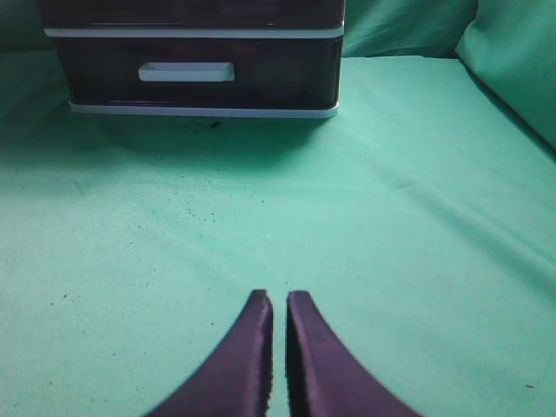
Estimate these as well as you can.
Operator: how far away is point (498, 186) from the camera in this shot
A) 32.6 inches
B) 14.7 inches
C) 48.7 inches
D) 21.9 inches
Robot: B
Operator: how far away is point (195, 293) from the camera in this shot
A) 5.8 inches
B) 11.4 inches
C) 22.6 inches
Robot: B
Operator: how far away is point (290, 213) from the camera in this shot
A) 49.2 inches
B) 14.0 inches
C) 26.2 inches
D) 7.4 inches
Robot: B
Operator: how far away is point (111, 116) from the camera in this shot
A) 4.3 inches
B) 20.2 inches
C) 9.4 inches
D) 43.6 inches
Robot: B
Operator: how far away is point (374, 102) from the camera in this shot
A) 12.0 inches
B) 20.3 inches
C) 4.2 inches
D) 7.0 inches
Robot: B
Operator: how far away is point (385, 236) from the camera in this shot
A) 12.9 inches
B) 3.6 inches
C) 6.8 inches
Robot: A
